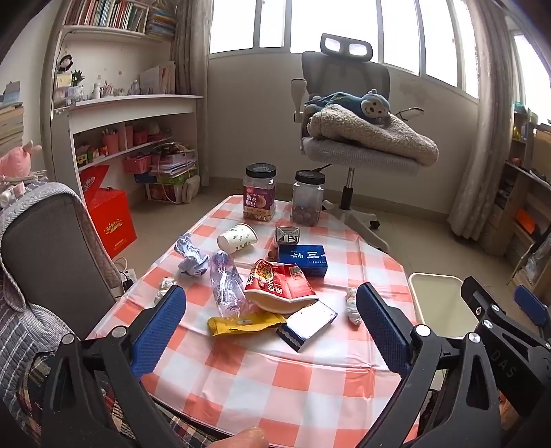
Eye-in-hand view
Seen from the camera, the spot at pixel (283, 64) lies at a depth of 43.9 inches.
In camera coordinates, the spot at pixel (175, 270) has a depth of 18.1 inches.
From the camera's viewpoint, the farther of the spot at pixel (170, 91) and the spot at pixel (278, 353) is the spot at pixel (170, 91).
